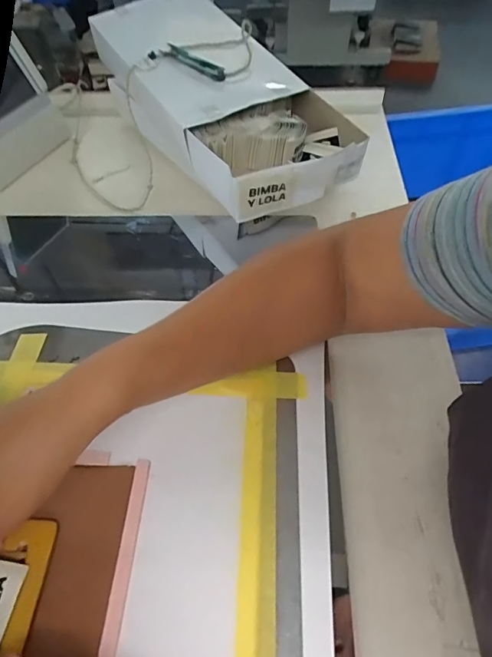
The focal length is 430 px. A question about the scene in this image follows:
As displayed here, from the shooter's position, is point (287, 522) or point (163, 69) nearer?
point (287, 522)

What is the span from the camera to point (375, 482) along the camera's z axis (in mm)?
329

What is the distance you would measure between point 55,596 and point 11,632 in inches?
1.09

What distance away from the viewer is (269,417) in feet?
1.128

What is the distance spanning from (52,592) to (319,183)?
1.327 feet

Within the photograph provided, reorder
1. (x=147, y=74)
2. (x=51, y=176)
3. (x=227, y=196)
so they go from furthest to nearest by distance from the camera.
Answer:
1. (x=51, y=176)
2. (x=147, y=74)
3. (x=227, y=196)

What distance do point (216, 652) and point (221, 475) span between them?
4.12 inches

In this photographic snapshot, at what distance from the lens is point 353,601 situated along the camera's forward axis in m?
0.287

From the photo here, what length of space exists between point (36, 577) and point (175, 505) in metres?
0.095

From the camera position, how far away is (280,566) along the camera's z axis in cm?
28.3

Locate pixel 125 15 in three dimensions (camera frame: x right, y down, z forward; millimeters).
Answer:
(-168, -435, 606)

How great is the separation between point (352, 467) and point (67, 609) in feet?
0.703

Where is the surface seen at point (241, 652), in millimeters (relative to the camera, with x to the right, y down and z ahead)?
(-2, 189, 253)

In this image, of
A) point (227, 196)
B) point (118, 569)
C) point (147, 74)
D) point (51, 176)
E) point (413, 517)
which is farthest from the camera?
point (51, 176)

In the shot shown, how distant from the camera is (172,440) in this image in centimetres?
33.6

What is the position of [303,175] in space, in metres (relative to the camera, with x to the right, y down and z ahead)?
(0.054, -0.146, 0.415)

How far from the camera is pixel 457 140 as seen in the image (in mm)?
785

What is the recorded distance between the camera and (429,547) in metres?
0.307

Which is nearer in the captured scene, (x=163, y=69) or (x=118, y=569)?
(x=118, y=569)

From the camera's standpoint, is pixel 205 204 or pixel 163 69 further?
pixel 205 204

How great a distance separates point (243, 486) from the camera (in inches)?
12.39

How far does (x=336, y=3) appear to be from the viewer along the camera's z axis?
2.218m
